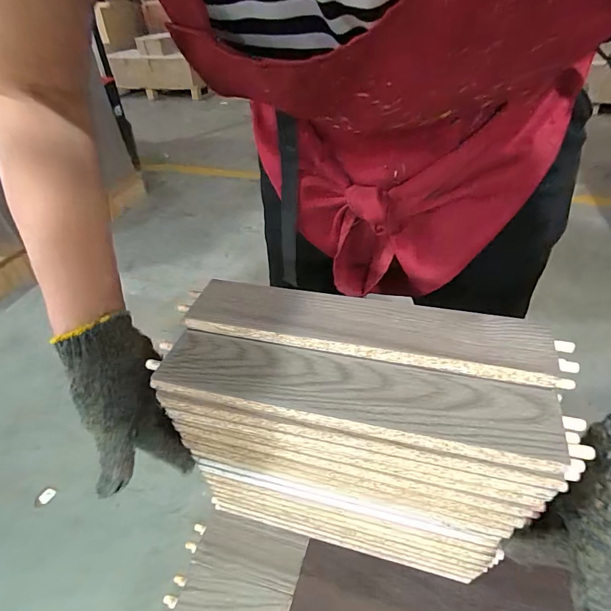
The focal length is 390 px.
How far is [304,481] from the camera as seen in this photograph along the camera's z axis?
0.341 m

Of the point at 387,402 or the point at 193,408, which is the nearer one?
the point at 387,402

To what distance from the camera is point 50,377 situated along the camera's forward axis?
165.7 cm

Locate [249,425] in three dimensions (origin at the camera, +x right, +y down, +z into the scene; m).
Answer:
(-0.043, 0.092, 0.296)

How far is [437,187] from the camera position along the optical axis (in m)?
0.427

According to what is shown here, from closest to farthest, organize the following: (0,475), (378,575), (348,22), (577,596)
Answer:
1. (348,22)
2. (577,596)
3. (378,575)
4. (0,475)

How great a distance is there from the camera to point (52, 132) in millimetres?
329

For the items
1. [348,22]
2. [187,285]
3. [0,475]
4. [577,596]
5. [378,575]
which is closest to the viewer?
[348,22]

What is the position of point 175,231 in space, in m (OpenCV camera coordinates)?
(-0.720, -0.401, 2.232)

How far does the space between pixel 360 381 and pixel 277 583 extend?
0.286 m

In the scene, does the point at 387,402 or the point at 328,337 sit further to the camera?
the point at 328,337

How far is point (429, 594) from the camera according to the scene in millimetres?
399

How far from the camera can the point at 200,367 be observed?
12.03 inches

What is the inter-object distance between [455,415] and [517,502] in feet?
0.264

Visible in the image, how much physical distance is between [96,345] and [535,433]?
32.2cm

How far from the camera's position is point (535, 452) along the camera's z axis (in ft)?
0.769

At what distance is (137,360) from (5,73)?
0.767ft

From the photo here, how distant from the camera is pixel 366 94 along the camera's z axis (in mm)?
249

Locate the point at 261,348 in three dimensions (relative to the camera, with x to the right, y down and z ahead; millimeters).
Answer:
(-35, 35, 312)

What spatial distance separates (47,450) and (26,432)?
98 mm

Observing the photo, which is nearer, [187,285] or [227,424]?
[227,424]

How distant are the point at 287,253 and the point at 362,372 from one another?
250mm

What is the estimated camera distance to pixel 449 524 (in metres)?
0.324
